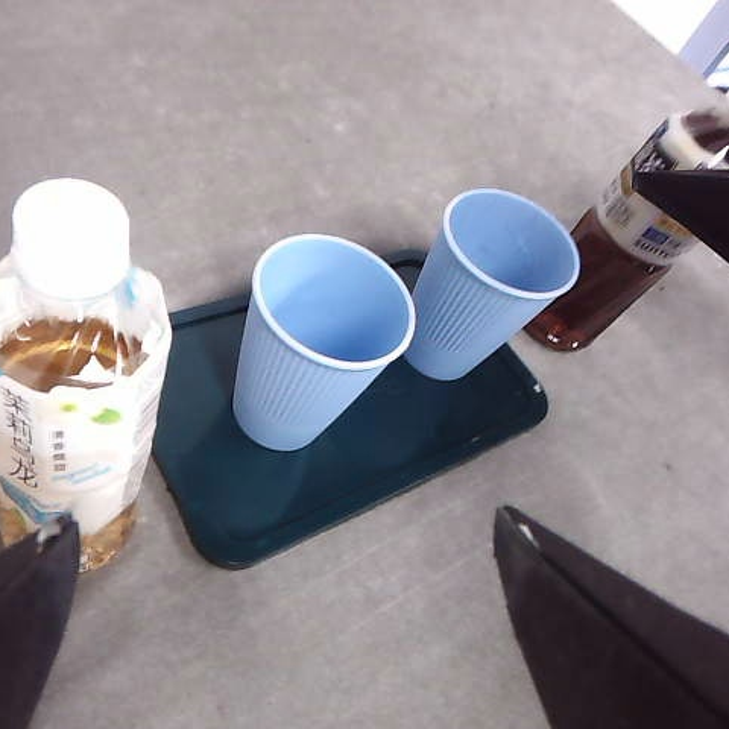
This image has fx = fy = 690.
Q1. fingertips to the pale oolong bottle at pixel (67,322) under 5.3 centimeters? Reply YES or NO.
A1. NO

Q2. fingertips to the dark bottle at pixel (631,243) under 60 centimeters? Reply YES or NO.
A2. YES

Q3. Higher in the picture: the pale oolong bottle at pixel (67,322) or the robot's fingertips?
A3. the pale oolong bottle at pixel (67,322)

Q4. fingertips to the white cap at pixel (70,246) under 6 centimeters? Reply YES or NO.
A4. NO

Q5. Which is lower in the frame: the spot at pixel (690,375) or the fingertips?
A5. the fingertips

